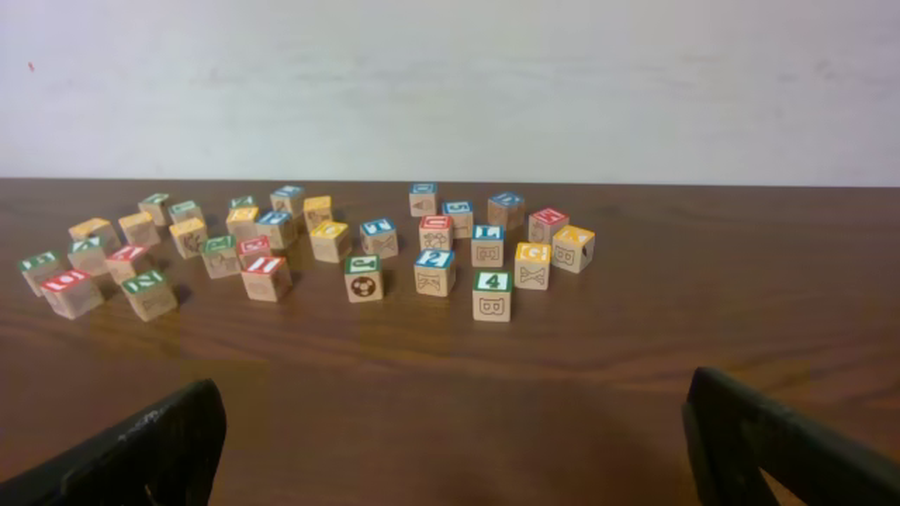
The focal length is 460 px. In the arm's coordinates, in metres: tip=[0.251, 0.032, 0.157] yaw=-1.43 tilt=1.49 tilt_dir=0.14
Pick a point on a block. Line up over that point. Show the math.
Block: at (573, 239)
Spot straight below the gripper: below the image
Offset right in the image: about 0.108 m
Offset up in the image: about 0.307 m
Image right, in the arm's axes = (cos(yaw), sin(yaw)) = (cos(-1.43), sin(-1.43)) = (0.140, -0.990)
Image up, in the arm's axes = (-sin(yaw), cos(yaw)) = (0.990, 0.140)
Move = offset right * image right + offset up * image up = 0.108 * (0.140, -0.990) + 0.307 * (0.990, 0.140) = (0.319, -0.064) m
Goal = tip + move = (0.251, 0.032) + (0.319, -0.064) = (0.570, -0.032) m
Length of the move = sqrt(0.319^2 + (-0.064)^2) = 0.325 m
Already lined up (within 0.02 m)? 0.325 >= 0.02, so no
